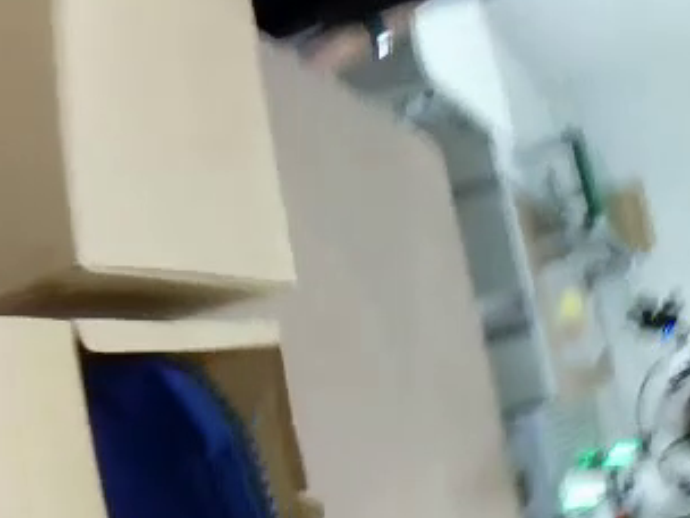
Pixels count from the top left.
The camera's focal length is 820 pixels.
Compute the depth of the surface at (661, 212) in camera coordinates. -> The camera is 3.34 meters from the surface at (661, 212).
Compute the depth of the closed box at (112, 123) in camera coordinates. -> The camera is 0.39 meters from the closed box at (112, 123).
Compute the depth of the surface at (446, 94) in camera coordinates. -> The camera is 1.43 meters from the surface at (446, 94).
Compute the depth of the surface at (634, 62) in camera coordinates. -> The camera is 3.48 meters from the surface at (634, 62).
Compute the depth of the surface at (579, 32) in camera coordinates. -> The camera is 3.31 meters from the surface at (579, 32).
